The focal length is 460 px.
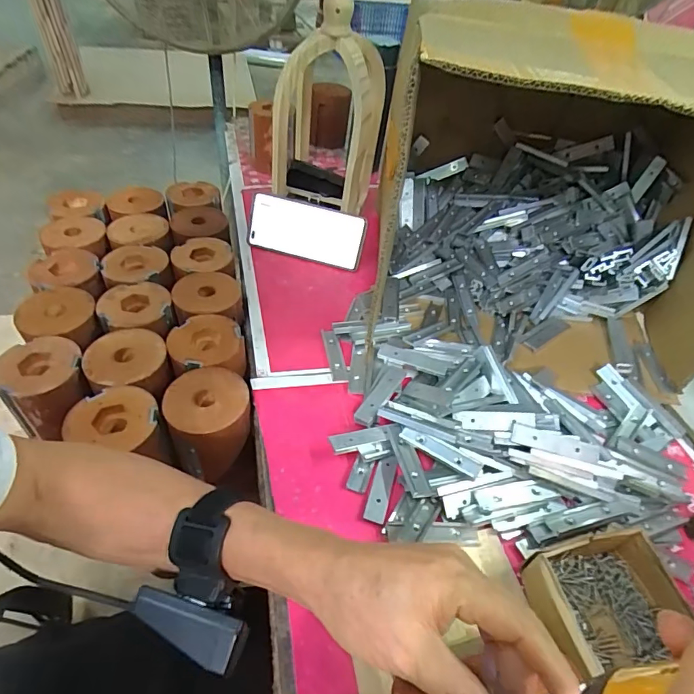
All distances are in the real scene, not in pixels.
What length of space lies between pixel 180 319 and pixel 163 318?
0.069 ft

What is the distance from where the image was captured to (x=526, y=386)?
510 mm

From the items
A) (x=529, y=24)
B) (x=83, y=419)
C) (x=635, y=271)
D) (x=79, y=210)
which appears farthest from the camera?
(x=79, y=210)

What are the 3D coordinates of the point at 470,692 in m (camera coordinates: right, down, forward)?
(0.059, 0.165, 0.220)

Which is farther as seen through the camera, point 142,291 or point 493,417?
point 142,291

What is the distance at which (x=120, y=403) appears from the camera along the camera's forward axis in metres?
0.428

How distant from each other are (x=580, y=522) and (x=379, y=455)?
184 mm

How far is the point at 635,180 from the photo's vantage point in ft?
2.138

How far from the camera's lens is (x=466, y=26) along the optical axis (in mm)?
450

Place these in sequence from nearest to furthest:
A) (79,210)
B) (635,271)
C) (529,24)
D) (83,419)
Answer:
(83,419) → (529,24) → (635,271) → (79,210)

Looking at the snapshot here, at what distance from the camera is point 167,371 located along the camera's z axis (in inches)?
18.28

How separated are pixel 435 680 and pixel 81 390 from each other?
1.318 feet

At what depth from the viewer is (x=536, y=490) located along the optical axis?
419 millimetres

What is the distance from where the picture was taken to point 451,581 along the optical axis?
0.228 m

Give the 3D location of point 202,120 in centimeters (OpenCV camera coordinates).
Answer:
(-77.8, -121.5, 246.5)

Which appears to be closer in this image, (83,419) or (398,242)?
(83,419)

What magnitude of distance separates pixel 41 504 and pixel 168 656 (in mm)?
246

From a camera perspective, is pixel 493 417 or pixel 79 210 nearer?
pixel 493 417

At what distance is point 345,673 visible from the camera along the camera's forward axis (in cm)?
32.1

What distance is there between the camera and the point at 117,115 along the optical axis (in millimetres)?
2380

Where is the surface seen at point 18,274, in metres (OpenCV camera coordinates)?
(-1.154, -0.257, 1.614)

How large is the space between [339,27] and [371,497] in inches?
20.25

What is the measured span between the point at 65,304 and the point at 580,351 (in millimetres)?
610
